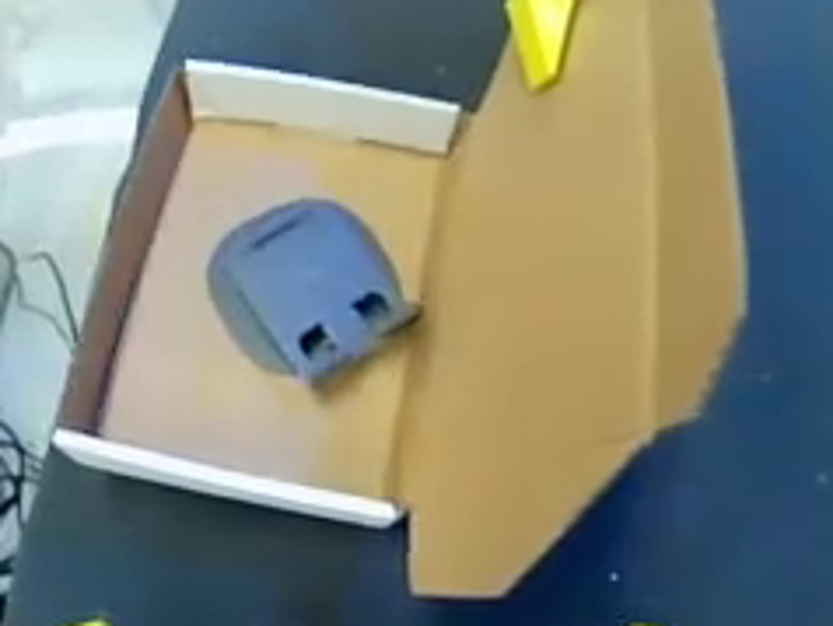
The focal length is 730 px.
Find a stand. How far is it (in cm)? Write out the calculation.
Location: (309, 292)
Edge pixels: (231, 334), (381, 244)
Apparent span = sqrt((381 - 231)^2 + (334 - 244)^2) = 175 px
True span ≈ 8.3 cm
Distance from the camera = focal length * true span / apparent span = 730 * 8.3 / 175 = 34.6 cm
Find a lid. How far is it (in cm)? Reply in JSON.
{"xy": [589, 250], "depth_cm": 18.7}
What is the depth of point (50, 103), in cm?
151.0
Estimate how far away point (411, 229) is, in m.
0.362
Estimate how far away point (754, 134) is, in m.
0.358
